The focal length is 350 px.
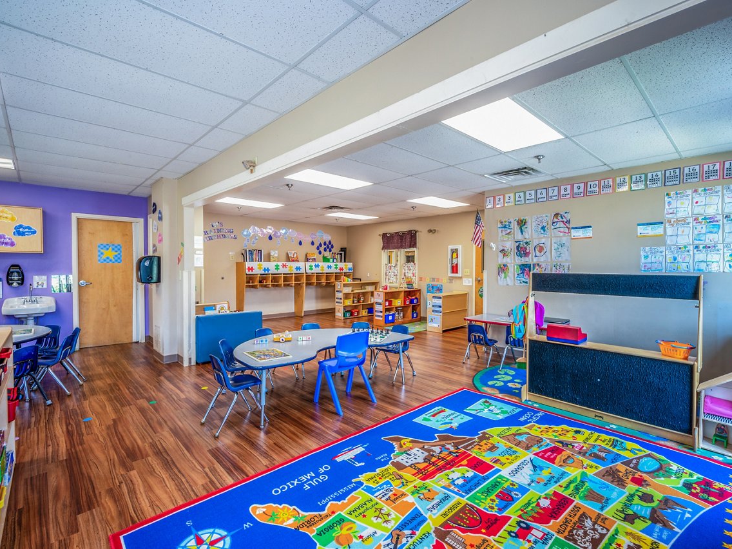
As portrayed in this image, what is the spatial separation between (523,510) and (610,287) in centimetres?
275

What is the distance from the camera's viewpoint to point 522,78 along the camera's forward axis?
1.72 metres

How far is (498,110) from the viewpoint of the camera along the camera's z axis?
2.91 m

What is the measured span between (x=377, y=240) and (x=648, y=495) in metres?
9.14

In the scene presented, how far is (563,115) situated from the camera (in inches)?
115

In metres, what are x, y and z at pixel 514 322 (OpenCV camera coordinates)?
(1.94, 0.62, 4.48)

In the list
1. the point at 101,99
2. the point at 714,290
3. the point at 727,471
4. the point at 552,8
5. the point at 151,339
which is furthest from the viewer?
the point at 151,339

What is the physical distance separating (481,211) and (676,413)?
5617 millimetres

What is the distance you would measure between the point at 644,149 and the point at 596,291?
163 cm

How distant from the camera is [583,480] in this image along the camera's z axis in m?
2.44

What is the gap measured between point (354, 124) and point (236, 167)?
220cm

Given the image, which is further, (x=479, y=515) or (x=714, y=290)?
(x=714, y=290)

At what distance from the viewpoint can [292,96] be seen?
300 cm

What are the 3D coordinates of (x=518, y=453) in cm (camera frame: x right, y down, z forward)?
(125, 146, 281)

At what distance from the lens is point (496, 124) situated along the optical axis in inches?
125

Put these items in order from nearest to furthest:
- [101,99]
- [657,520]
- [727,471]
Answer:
[657,520]
[727,471]
[101,99]

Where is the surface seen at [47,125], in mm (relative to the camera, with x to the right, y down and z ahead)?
(-3155, -1475, 3565)

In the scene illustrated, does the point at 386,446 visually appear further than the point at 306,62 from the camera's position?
Yes

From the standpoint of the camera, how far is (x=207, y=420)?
3.59 metres

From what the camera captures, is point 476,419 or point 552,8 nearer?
point 552,8

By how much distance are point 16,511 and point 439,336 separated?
671 cm

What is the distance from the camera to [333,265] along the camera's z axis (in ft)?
35.5

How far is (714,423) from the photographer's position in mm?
2935
